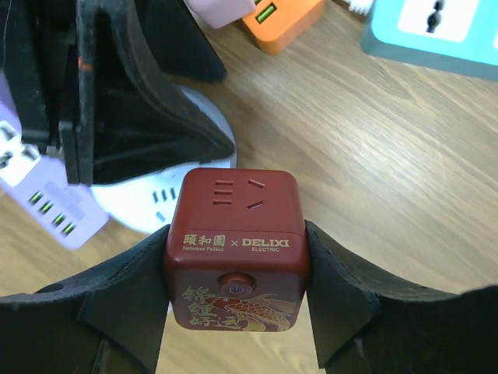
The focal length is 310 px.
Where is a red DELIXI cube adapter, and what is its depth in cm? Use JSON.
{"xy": [237, 256], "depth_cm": 11.0}
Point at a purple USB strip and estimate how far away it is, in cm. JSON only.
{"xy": [66, 209], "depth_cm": 22.0}
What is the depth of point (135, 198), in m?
0.206
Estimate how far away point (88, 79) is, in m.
0.092
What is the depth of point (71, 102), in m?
0.109
